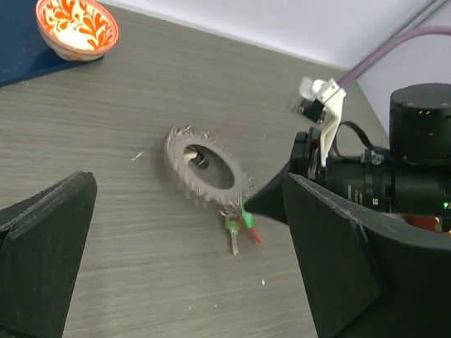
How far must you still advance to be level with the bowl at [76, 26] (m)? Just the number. 0.371
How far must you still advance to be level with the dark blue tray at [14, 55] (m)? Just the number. 0.295
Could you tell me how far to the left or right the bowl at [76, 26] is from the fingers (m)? left 0.177
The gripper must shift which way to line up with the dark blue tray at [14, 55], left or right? left
